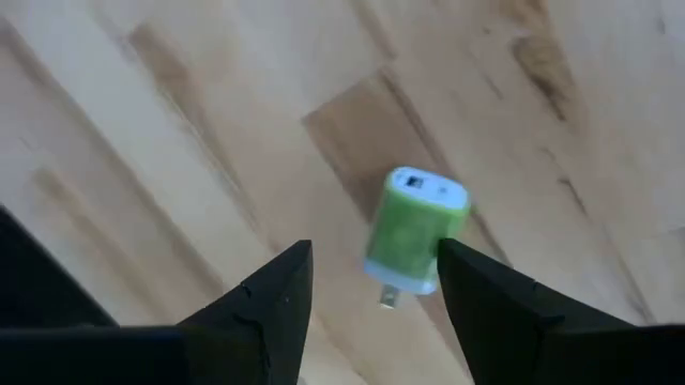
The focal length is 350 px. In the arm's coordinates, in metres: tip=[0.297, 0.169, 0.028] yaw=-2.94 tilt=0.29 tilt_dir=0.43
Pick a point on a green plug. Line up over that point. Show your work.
Green plug: at (415, 231)
Spot straight below the gripper: (386, 239)
Offset right in the image ≈ 0.009 m
Offset up in the image ≈ 0.005 m
Image right, in the arm's axes = (cos(yaw), sin(yaw)) = (cos(-2.94), sin(-2.94)) = (-0.980, -0.200)
Image up, in the arm's axes = (-sin(yaw), cos(yaw)) = (0.200, -0.980)
Move = offset right * image right + offset up * image up = 0.009 * (-0.980, -0.200) + 0.005 * (0.200, -0.980) = (-0.008, -0.007) m
Goal = tip + move = (0.297, 0.169) + (-0.008, -0.007) = (0.289, 0.162) m
Distance to move = sqrt((-0.008)^2 + (-0.007)^2) = 0.011 m
Lined up before the move (within 0.02 m)? 0.011 < 0.02, so yes
